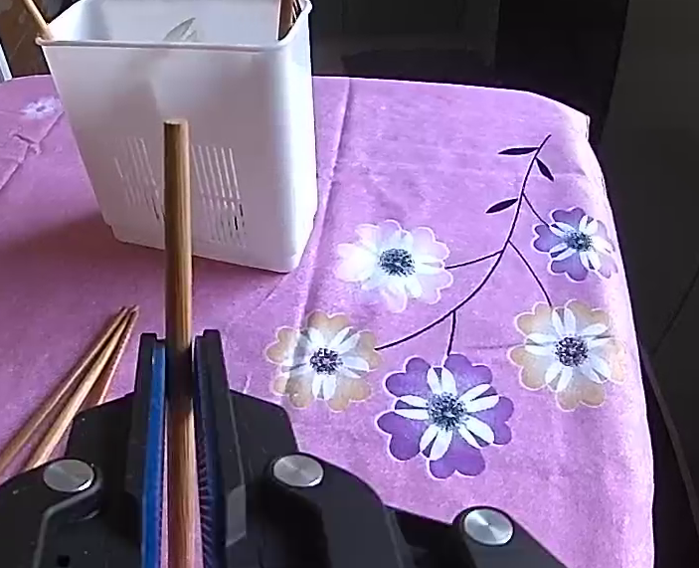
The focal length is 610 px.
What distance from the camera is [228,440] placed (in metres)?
0.091

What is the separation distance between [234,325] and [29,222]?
0.623 ft

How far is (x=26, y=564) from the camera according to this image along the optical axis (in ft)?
0.203

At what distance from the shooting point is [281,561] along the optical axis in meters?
0.075

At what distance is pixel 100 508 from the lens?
7.9 centimetres

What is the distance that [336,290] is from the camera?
0.372m

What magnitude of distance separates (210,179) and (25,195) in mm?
204

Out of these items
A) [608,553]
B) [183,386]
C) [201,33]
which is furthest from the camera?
[201,33]

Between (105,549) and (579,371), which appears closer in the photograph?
(105,549)

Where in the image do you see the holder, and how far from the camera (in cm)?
(205, 140), 30.6 cm

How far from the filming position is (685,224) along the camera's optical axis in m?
0.929

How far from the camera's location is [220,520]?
0.079 metres

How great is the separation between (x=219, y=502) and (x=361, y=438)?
23.4cm

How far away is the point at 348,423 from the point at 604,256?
206 millimetres

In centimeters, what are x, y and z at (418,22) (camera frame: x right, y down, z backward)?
(26.1, -83.2, -188.0)

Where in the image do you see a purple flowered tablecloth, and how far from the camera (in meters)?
(453,170), 0.447 meters

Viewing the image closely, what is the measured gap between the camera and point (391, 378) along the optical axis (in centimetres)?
33.3

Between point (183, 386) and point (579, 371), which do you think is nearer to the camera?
point (183, 386)

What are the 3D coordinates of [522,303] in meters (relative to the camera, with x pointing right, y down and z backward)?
(0.107, 0.014, -0.367)
